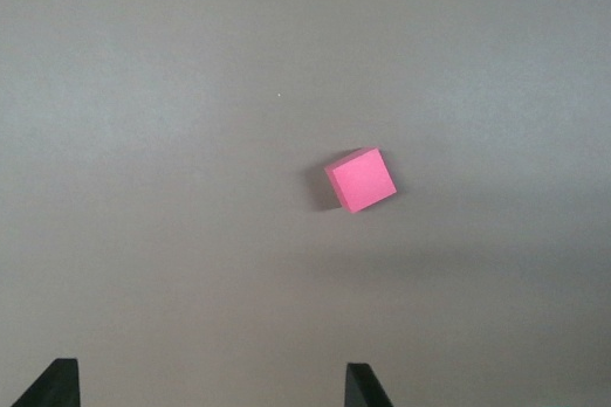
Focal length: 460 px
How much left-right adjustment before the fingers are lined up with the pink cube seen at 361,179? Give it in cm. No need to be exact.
15 cm right.

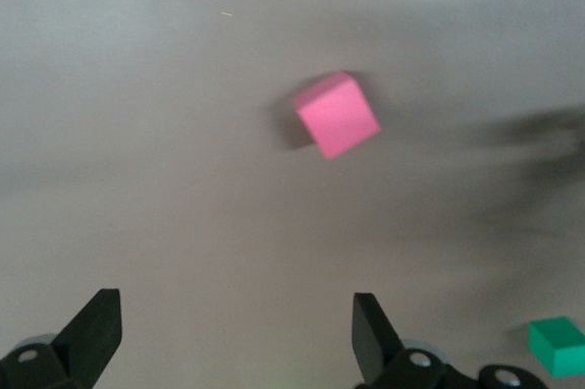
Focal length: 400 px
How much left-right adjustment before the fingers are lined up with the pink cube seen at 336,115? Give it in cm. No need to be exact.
8 cm right.

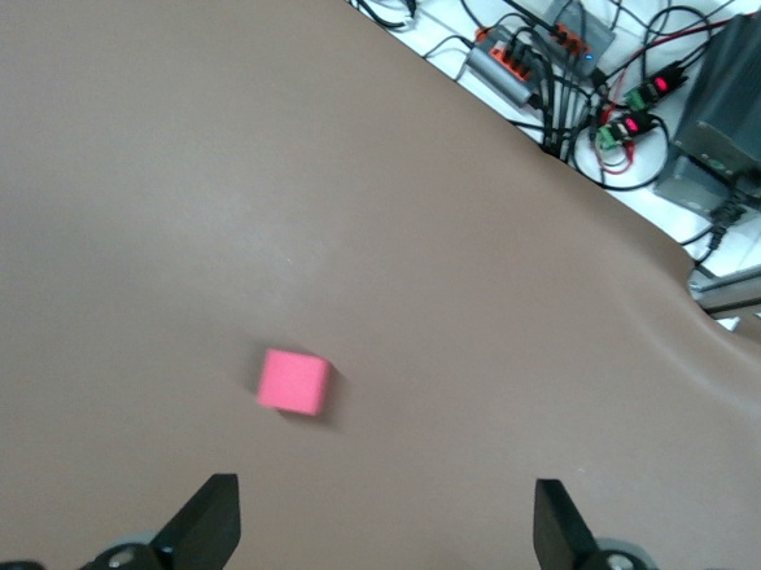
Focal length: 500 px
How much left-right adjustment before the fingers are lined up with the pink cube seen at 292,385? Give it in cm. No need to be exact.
12 cm left.

